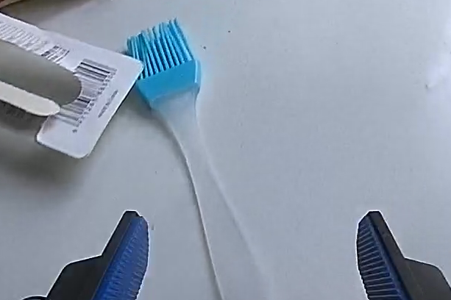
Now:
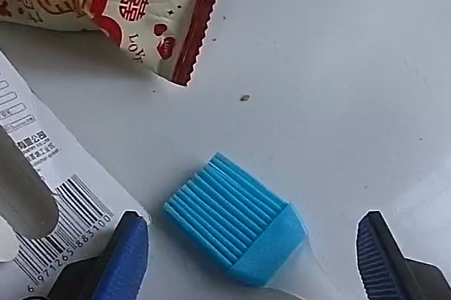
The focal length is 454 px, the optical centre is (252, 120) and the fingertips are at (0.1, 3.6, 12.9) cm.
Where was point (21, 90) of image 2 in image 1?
[32, 30]
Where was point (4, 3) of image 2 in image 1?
out of view
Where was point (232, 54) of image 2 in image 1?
out of view
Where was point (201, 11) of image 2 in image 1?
out of view
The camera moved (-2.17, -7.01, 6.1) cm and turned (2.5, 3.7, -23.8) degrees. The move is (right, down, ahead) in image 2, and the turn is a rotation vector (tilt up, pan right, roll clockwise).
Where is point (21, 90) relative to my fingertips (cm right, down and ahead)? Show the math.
In image 1: (32, 30)
Lens distortion: too large to triangulate
Depth by eye ≈ 13.5 cm
Right of the camera ≈ -7.6 cm
Down from the camera ≈ -1.0 cm
From the fingertips = (right, down, depth) - fingertips = (-7.6, -1.0, 13.5) - (0.1, 3.6, 12.9) = (-7.7, -4.6, 0.6) cm
Between the fingers? no
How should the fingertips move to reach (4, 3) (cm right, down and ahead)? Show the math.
In image 1: out of view, so can't triangulate
Depth by eye ≈ 15.0 cm
Right of the camera ≈ -9.4 cm
Down from the camera ≈ -4.5 cm
From the fingertips = (right, down, depth) - fingertips = (-9.4, -4.5, 15.0) - (0.1, 3.6, 12.9) = (-9.5, -8.1, 2.1) cm
Between the fingers? no
